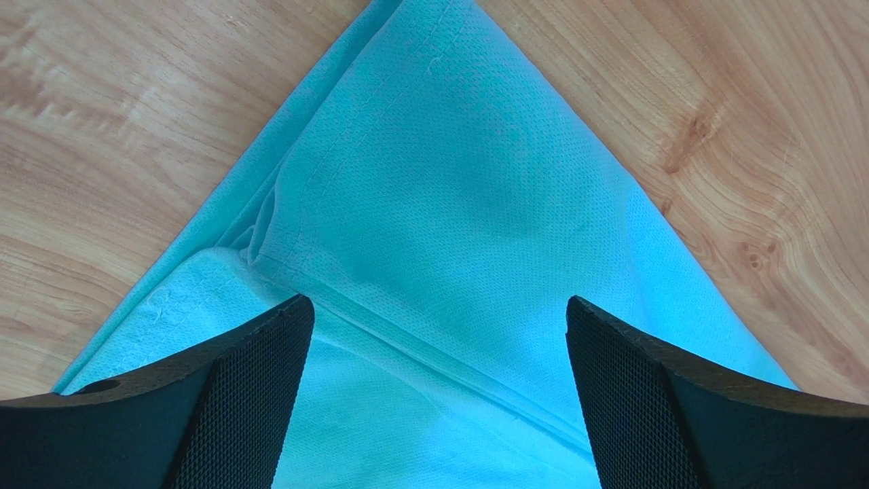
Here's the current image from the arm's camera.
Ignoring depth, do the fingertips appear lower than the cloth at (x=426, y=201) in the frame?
Yep.

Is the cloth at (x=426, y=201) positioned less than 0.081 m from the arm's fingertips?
Yep.

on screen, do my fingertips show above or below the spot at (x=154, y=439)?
Above.

